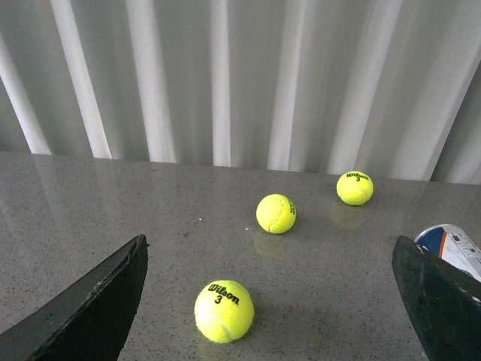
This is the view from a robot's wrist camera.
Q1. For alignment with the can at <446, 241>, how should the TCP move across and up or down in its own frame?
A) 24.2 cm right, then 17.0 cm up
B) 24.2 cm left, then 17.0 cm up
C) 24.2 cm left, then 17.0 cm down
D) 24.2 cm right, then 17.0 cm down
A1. D

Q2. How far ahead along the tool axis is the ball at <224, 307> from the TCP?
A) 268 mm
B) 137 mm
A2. B

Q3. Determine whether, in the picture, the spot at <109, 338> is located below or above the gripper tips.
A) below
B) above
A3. A

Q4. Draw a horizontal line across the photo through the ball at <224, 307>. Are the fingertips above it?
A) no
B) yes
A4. B

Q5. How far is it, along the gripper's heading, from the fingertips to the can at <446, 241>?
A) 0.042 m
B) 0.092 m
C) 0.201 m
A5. C

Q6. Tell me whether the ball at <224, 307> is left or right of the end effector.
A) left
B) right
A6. A

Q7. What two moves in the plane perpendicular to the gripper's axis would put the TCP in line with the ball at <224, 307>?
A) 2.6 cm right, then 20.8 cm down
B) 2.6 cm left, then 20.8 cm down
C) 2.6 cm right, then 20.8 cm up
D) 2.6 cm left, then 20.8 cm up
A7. B

